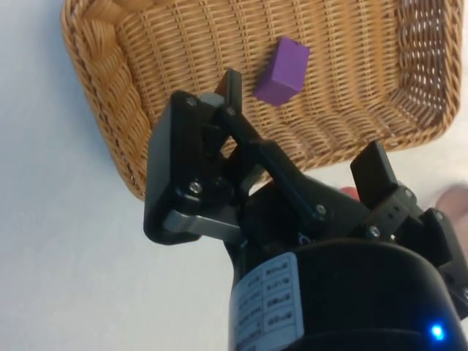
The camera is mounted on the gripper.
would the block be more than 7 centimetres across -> No
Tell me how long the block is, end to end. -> About 6.0 centimetres
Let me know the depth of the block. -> About 39.1 centimetres
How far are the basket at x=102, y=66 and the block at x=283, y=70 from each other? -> About 15.2 centimetres
